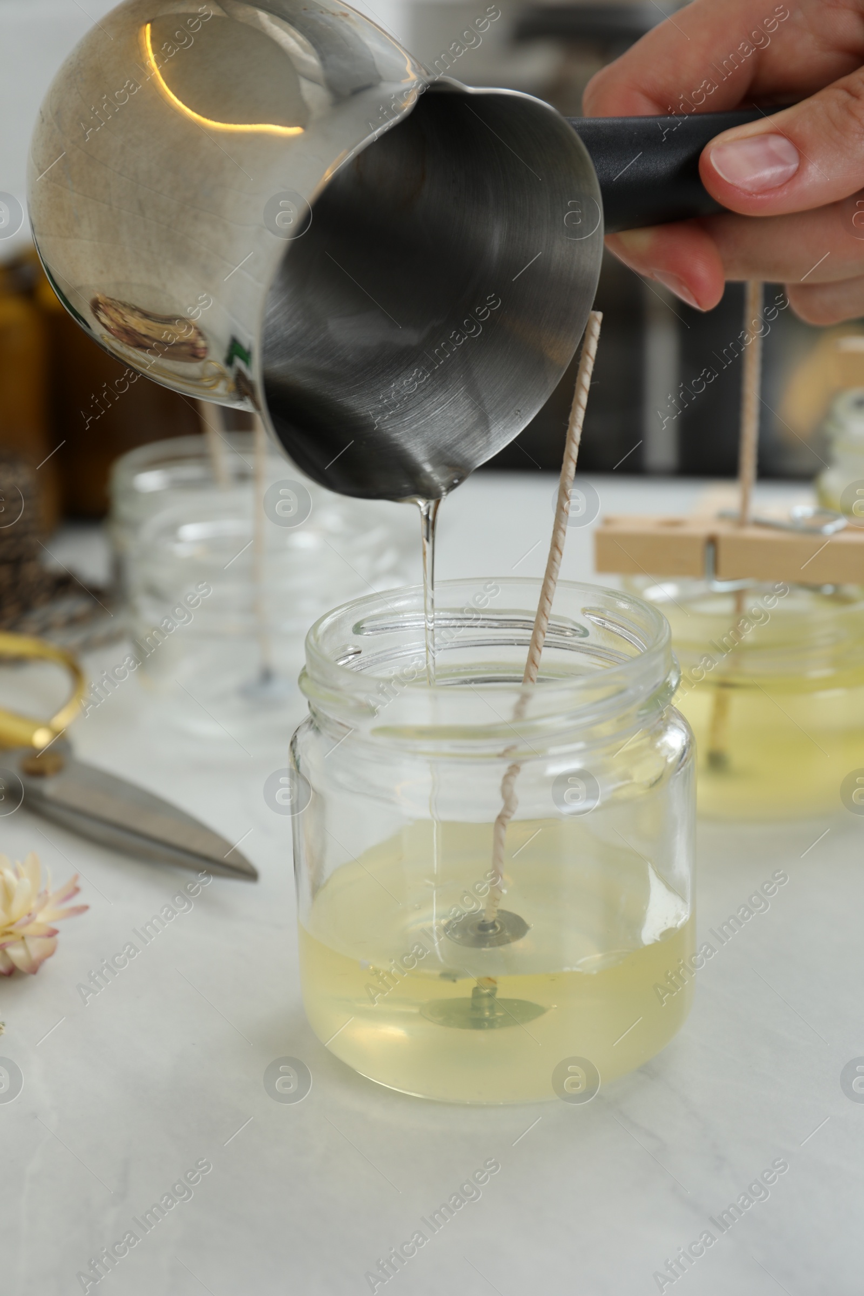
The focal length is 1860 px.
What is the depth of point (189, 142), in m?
0.273
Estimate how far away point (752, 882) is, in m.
0.367
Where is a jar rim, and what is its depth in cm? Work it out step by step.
Pixel: (453, 709)
Edge pixels: (306, 665), (671, 655)
Span in the image = √((671 - 306)² + (665 - 655)²) = 365 px
Real span ≈ 6.3 cm
Distance = focal length × real span / span in the image = 1860 × 6.3 / 365 = 32.1 cm
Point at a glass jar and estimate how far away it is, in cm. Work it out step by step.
Pixel: (427, 843)
Edge pixels: (486, 582), (501, 1099)
Span in the image = √((501 - 486)² + (1099 - 582)²) = 517 px
Real span ≈ 8.7 cm
Distance = focal length × real span / span in the image = 1860 × 8.7 / 517 = 31.3 cm
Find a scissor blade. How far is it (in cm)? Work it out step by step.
Pixel: (130, 819)
Edge pixels: (21, 775), (257, 871)
Span in the image = √((257 - 21)² + (871 - 775)²) = 255 px
Real span ≈ 5.3 cm
Distance = focal length × real span / span in the image = 1860 × 5.3 / 255 = 38.7 cm
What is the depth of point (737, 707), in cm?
38.4
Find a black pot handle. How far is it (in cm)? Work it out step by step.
Pixel: (653, 165)
Edge pixels: (599, 180), (777, 110)
Span in the image = √((777 - 599)² + (180 - 110)²) = 191 px
Real span ≈ 3.5 cm
Distance = focal length × real span / span in the image = 1860 × 3.5 / 191 = 34.1 cm
